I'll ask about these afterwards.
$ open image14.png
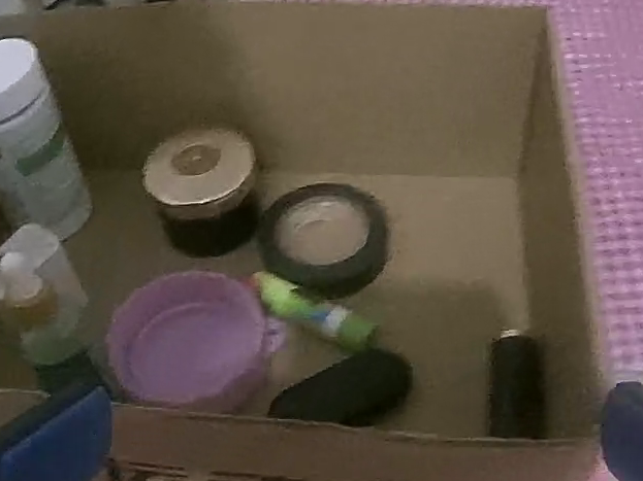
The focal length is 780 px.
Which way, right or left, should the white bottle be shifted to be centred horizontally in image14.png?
Right
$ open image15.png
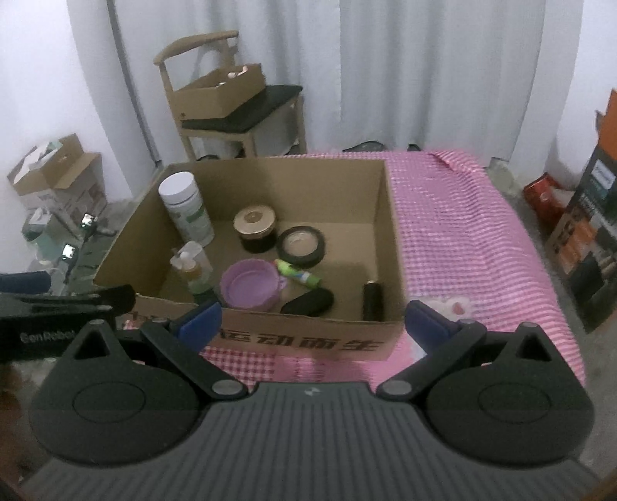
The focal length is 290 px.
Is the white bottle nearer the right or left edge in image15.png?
Left
